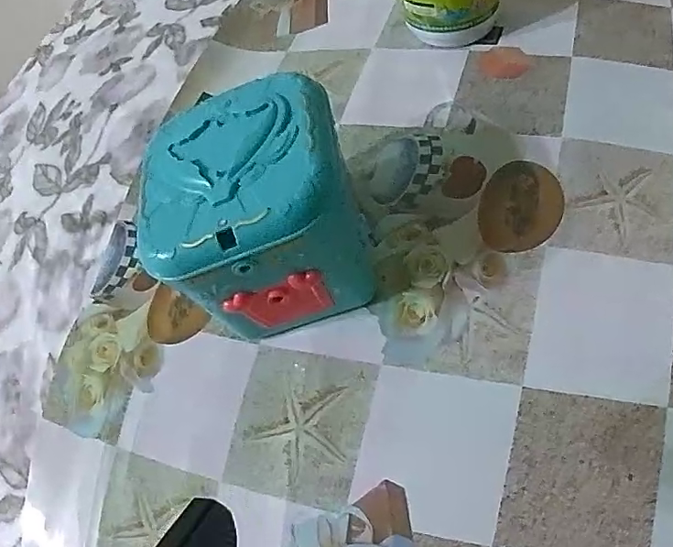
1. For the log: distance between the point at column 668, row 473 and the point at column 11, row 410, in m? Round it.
0.36 m.
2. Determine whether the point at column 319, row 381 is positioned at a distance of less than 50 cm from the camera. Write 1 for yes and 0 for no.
1
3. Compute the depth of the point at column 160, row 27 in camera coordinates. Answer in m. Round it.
0.45 m.
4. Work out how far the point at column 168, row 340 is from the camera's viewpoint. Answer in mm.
280 mm.
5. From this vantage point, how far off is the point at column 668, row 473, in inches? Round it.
7 in.
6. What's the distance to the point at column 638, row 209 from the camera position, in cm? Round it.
24 cm.
